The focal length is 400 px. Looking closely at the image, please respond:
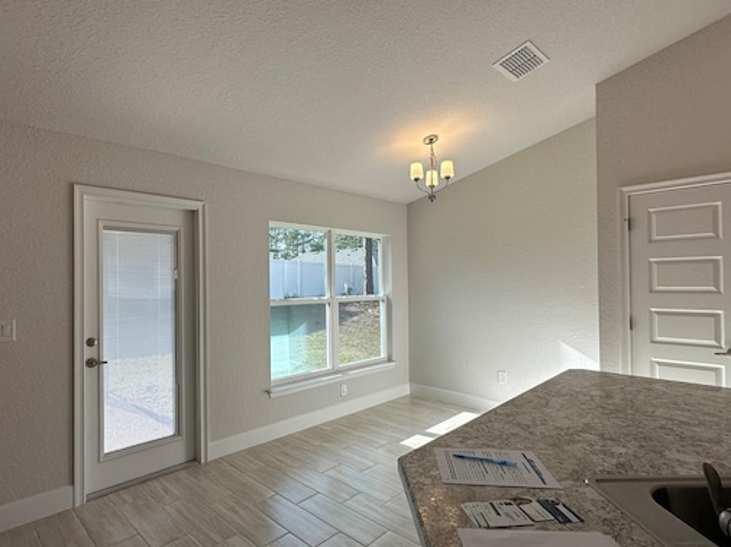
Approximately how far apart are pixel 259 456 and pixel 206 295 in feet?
4.54

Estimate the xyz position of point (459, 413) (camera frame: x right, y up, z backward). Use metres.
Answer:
(0.98, -1.49, -4.29)

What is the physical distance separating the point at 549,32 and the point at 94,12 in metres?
2.44

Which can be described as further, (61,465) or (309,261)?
(309,261)

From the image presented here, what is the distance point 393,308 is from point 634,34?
10.6 ft

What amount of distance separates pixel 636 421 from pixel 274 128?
8.59 ft

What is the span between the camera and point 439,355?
4.76m

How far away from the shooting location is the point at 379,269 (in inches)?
194

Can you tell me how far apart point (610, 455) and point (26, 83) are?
294cm

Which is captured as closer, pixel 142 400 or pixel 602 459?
pixel 602 459

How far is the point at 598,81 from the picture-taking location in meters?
3.17

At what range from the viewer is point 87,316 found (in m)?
2.50

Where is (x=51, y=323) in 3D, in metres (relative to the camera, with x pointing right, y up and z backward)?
(-1.97, -0.31, -2.32)

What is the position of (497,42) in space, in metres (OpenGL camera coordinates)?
(0.78, 1.39, -2.45)

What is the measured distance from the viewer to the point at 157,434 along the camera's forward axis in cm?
287

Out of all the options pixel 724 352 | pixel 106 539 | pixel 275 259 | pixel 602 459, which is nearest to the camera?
pixel 602 459

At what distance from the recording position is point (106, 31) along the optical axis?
1761 millimetres

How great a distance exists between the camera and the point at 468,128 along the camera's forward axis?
11.2ft

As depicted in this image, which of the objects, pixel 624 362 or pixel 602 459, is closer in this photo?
pixel 602 459

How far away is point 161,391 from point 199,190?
5.19 feet

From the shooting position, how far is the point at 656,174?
9.59 feet

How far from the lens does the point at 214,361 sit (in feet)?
10.2

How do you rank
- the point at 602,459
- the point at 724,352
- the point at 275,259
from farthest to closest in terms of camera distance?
the point at 275,259 → the point at 724,352 → the point at 602,459
